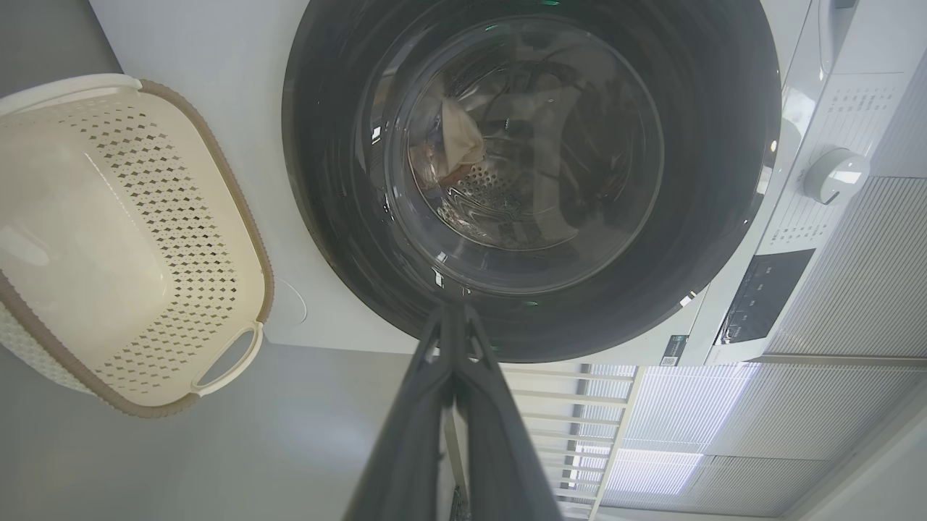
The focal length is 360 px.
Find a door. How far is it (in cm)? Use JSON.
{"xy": [347, 239], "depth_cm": 39.4}
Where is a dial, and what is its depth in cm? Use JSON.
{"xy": [833, 177], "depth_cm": 32.6}
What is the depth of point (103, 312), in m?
0.38
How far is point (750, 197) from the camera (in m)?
0.31
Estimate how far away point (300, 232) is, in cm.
45.7
